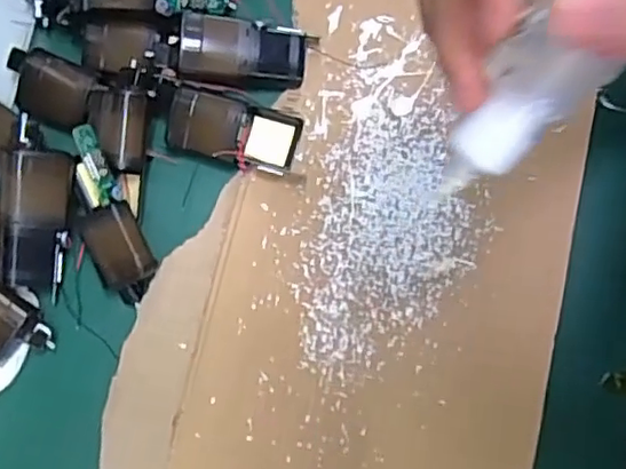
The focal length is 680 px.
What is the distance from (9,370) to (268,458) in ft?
0.501

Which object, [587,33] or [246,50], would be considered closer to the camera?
[587,33]

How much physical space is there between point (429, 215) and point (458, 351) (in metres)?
0.080

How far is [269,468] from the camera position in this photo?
376mm

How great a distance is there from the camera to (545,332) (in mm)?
393

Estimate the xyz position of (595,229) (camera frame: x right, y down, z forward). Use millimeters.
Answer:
(159, -3, 390)

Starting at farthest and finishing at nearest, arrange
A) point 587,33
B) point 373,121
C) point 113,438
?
point 373,121 → point 113,438 → point 587,33

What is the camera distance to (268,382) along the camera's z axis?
15.10 inches

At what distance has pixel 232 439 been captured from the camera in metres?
0.378

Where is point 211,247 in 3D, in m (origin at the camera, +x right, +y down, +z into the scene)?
(-0.060, 0.008, 0.394)

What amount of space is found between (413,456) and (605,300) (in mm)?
142

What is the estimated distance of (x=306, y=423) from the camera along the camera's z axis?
0.381 m

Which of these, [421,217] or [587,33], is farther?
[421,217]

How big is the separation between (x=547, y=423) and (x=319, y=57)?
25.4cm

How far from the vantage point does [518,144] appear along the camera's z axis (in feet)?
0.703

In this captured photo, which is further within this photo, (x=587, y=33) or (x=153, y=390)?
(x=153, y=390)

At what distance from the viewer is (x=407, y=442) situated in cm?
38.2

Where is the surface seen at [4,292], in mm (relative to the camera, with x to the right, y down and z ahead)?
(-170, 32, 364)

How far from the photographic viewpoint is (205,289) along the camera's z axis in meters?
0.390

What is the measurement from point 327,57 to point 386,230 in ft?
0.370

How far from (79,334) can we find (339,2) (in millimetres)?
257

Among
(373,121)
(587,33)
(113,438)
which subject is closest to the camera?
(587,33)

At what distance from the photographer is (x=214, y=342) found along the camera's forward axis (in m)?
0.386
